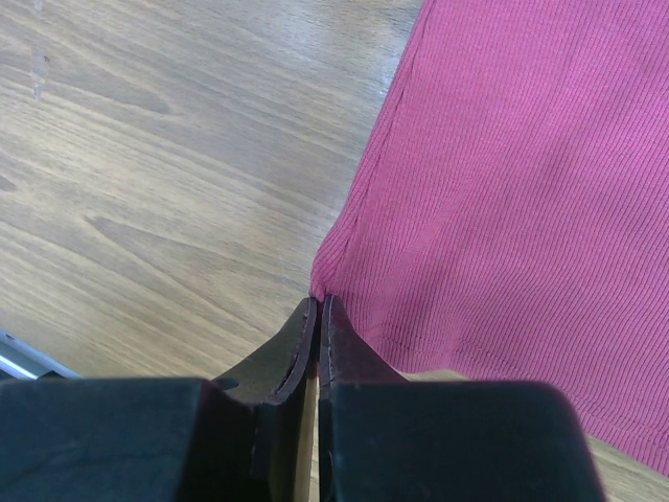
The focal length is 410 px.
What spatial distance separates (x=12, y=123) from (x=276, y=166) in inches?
6.10

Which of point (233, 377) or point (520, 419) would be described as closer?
point (520, 419)

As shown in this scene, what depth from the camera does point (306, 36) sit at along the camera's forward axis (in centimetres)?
16.7

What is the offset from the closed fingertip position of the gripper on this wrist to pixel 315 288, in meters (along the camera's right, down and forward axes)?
(-0.004, -0.005, 0.023)

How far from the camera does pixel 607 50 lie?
0.463 feet

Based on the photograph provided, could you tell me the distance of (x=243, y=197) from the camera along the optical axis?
0.19 meters

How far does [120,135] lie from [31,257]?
0.339ft

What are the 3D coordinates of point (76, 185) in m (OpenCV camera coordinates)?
(-0.139, -0.037, 0.219)

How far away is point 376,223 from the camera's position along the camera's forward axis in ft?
0.57

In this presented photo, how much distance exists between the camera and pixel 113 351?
244 mm

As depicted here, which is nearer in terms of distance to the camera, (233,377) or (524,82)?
(233,377)

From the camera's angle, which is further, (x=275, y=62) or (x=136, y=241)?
(x=136, y=241)

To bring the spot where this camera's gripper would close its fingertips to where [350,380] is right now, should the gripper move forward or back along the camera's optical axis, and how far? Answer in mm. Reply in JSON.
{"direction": "back", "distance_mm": 72}

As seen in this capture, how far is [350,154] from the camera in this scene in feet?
0.57

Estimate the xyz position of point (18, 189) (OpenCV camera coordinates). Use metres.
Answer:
(-0.180, -0.036, 0.231)

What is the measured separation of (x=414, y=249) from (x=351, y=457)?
0.15 metres

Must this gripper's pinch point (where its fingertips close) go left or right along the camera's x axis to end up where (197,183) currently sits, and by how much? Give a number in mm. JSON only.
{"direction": "left", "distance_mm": 62}

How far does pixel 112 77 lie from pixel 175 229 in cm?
7.7

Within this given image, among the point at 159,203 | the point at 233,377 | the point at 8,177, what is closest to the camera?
the point at 233,377

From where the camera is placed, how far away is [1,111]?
0.22 meters

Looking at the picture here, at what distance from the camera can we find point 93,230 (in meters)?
0.22

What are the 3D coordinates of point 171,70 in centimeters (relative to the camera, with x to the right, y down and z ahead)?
(-7.5, -8.3, 18.6)

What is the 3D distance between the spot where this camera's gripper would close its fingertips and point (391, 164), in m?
0.07

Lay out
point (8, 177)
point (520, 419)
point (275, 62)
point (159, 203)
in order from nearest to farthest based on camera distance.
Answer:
point (520, 419)
point (275, 62)
point (159, 203)
point (8, 177)

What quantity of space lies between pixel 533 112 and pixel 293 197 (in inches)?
4.04

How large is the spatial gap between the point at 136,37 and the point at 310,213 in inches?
4.48

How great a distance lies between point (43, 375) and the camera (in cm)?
27.5
